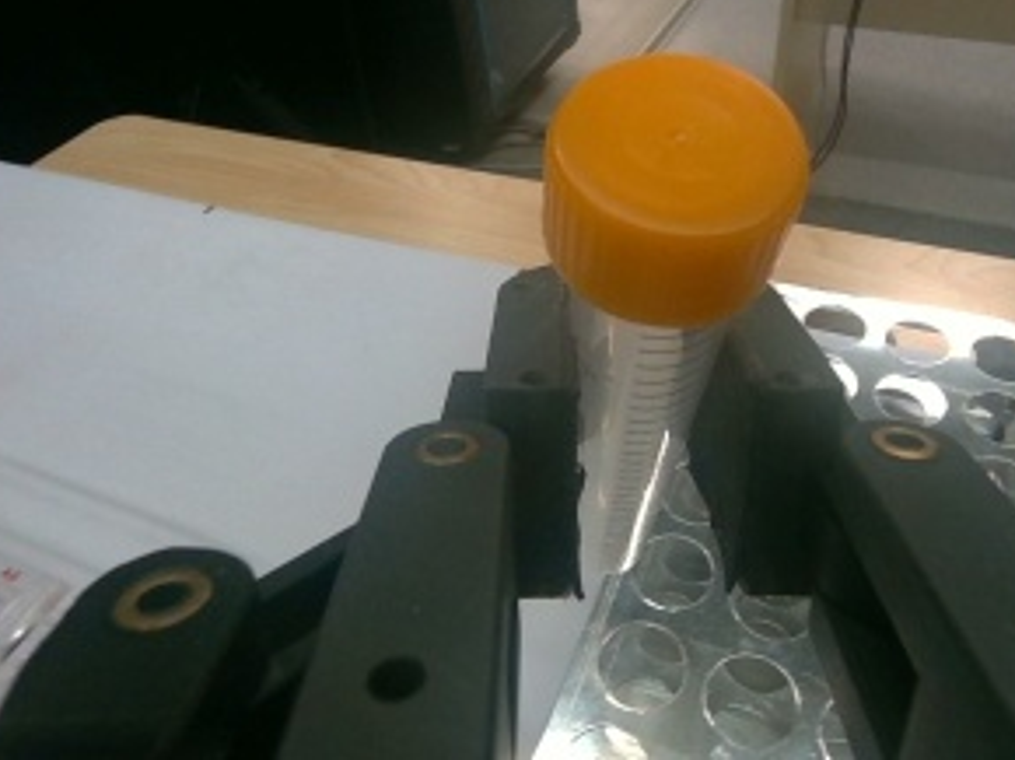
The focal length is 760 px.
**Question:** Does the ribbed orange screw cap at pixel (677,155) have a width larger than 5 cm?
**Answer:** no

